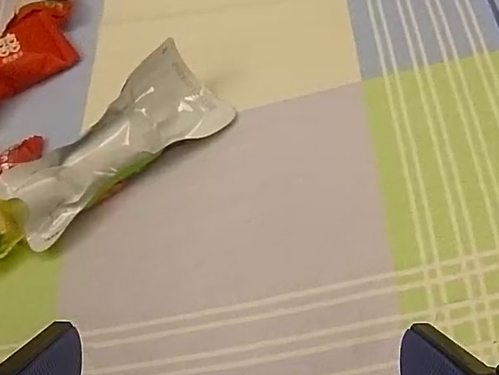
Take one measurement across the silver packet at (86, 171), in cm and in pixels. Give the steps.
Actual span ≈ 10.8 cm
Edge pixels: (22, 224), (199, 81)
Span in the image = √((199 - 22)² + (224 - 81)²) = 228 px
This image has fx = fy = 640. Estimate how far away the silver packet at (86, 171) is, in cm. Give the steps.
Depth = focal length · actual span / span in the image = 640 · 10.8 / 228 = 30.3 cm
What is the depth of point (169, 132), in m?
0.294
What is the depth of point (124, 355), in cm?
24.9
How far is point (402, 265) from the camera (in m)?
0.235
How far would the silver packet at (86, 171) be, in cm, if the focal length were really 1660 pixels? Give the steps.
Depth = focal length · actual span / span in the image = 1660 · 10.8 / 228 = 78.6 cm
